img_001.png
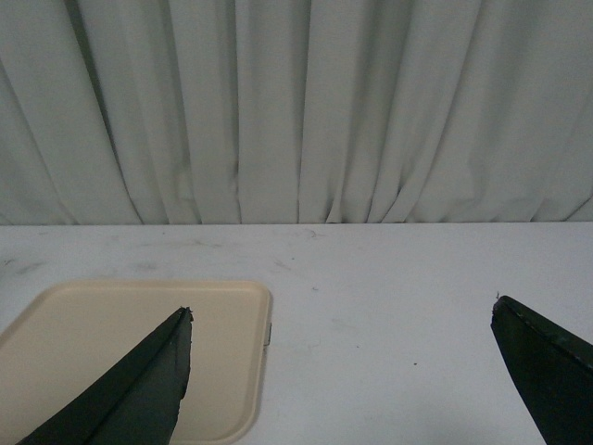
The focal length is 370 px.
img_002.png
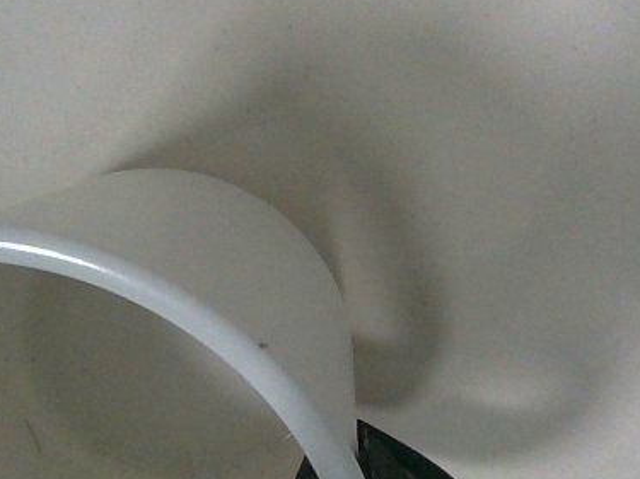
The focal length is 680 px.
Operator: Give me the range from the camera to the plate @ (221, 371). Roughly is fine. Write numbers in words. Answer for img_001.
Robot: thirty-nine centimetres
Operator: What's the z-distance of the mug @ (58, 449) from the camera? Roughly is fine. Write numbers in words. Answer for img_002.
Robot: sixteen centimetres
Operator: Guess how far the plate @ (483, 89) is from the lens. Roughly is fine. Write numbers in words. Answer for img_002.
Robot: fifteen centimetres
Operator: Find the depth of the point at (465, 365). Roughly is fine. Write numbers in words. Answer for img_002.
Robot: sixteen centimetres
